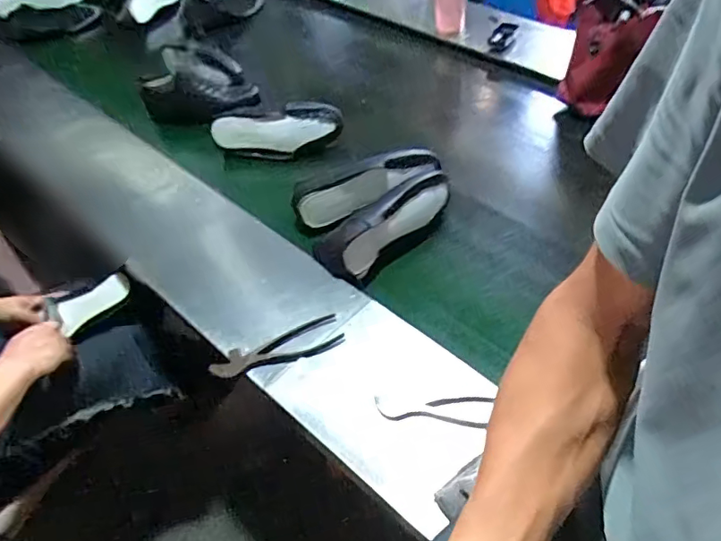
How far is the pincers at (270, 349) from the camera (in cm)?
78.6
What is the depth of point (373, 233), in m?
0.878
